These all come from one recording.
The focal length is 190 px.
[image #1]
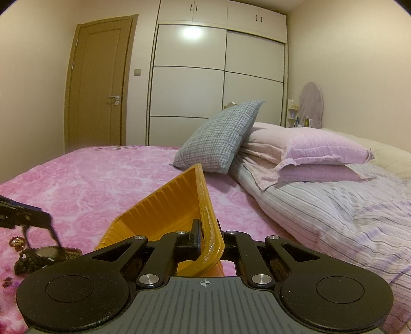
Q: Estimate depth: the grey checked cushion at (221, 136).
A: 70.8 centimeters
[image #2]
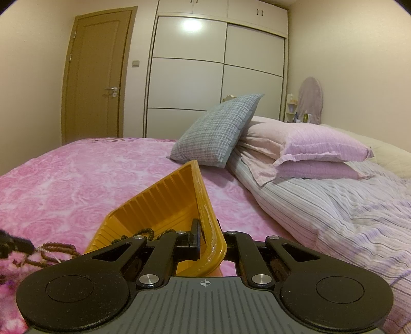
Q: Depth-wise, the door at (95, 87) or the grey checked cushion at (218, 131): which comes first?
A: the grey checked cushion
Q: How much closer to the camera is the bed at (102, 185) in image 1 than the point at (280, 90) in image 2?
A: 162.8 centimeters
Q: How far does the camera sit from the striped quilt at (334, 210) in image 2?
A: 29.1 centimeters
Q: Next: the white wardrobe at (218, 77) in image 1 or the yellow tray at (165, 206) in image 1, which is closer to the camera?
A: the yellow tray
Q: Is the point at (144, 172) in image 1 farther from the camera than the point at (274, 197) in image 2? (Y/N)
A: Y
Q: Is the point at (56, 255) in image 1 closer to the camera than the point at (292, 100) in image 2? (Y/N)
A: Y
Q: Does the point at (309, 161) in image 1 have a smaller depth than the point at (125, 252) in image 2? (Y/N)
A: N
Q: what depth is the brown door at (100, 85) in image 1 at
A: 188.0 centimeters
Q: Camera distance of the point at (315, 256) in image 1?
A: 6.3 centimeters
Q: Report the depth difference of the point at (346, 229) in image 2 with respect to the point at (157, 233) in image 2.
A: -7.6 centimeters
